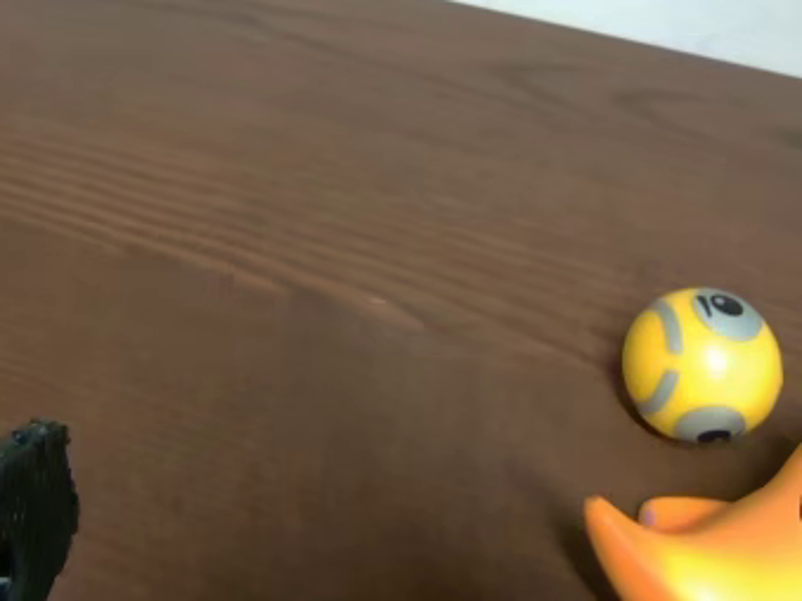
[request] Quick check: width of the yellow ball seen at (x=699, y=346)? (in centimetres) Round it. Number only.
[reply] 6
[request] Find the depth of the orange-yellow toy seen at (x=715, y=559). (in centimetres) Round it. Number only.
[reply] 20
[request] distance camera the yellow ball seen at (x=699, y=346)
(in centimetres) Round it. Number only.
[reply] 27
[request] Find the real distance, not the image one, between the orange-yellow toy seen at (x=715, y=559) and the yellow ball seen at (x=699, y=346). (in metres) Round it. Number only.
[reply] 0.09
